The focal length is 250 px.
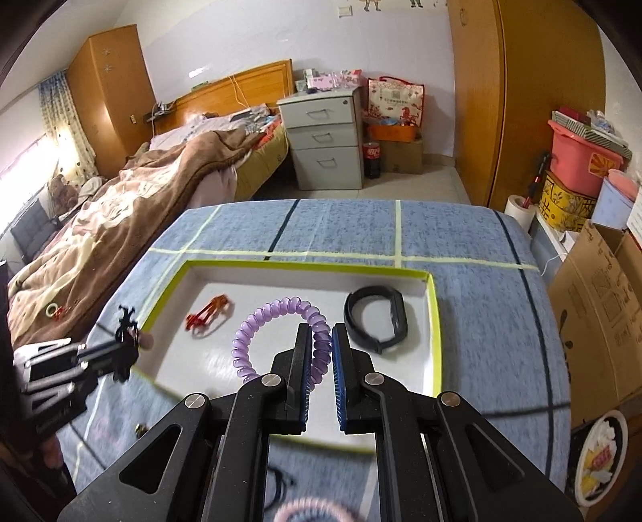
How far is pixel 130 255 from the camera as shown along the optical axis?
51.7 centimetres

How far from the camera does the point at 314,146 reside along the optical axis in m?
1.228

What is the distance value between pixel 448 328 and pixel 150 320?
0.989 feet

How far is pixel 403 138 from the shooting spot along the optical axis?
1274 millimetres

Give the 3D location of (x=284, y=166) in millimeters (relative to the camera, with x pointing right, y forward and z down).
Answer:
(-209, 1395, -624)

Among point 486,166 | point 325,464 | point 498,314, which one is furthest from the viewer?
point 486,166

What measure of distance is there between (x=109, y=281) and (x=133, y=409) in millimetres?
451

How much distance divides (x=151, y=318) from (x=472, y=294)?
33.8 cm

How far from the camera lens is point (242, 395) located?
6.9cm

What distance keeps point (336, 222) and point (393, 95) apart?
132.3 cm

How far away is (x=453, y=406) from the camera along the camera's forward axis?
2.36 inches

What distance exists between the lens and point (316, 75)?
4.115ft

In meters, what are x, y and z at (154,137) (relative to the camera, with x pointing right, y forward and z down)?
(-1.445, 1.580, -1.160)

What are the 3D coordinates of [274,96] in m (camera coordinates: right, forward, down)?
(-0.303, 1.345, -1.163)

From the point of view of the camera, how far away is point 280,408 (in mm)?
68

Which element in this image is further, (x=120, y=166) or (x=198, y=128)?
(x=120, y=166)

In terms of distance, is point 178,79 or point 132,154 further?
point 132,154

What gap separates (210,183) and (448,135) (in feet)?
4.939

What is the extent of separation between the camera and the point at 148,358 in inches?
8.21

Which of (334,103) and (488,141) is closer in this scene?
(488,141)

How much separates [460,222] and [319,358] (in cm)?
27.6

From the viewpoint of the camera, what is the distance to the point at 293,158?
1.305m

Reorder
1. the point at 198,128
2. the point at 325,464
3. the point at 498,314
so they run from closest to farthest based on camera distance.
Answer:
the point at 325,464 < the point at 498,314 < the point at 198,128
